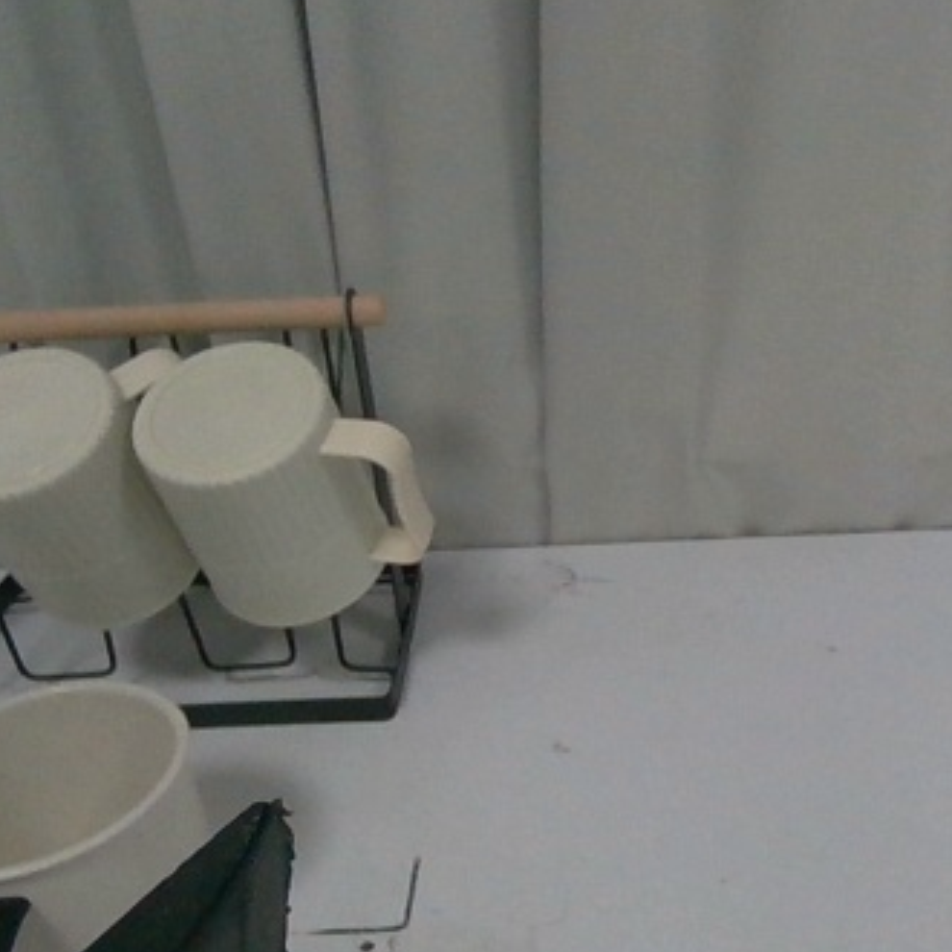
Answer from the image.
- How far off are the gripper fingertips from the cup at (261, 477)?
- about 13.7 inches
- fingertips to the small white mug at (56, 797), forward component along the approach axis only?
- about 8.9 inches
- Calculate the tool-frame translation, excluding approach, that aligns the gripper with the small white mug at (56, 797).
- 8.1 inches left; 8.1 inches down
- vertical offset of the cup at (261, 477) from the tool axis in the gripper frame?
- 4.6 inches down
